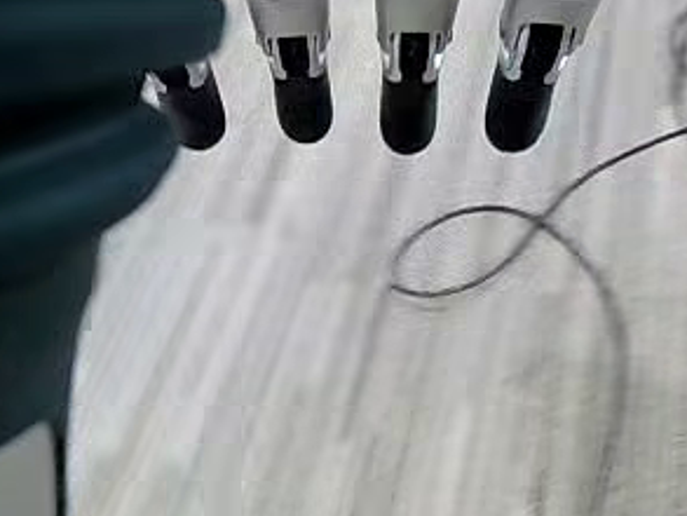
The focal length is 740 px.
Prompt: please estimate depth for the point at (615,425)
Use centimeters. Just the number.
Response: 61.9

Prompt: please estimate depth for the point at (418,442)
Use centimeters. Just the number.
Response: 68.3

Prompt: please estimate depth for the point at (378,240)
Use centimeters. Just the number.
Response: 82.3

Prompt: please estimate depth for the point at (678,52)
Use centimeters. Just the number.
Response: 79.5

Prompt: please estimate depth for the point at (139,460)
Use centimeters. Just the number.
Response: 81.2

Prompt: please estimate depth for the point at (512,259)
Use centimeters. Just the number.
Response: 74.1

